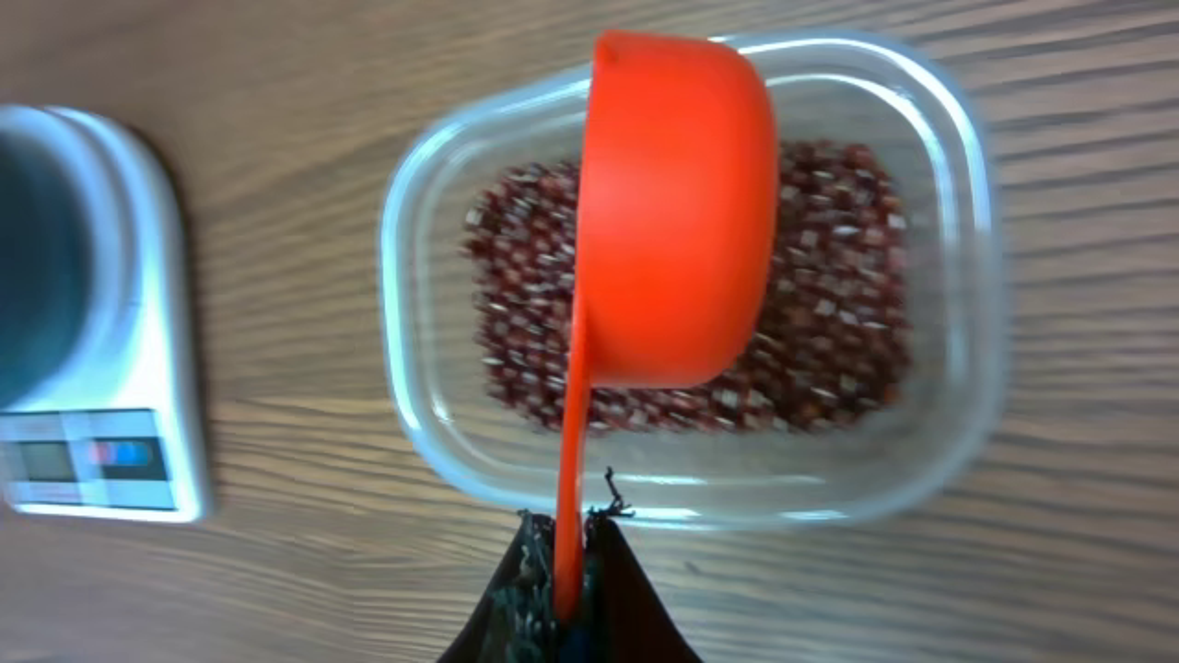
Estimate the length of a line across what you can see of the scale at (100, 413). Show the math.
True size ≈ 21.5 cm
Edges: (105, 118), (105, 516)
Apparent size = 516 - 118 = 398 px
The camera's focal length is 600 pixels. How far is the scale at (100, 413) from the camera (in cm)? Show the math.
Depth = focal length × true size / apparent size = 600 × 21.5 / 398 = 32.4 cm
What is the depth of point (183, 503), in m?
0.304
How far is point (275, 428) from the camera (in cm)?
29.9
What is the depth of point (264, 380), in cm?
30.0
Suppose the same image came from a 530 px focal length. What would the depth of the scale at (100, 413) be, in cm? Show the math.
Depth = focal length × true size / apparent size = 530 × 21.5 / 398 = 28.6 cm
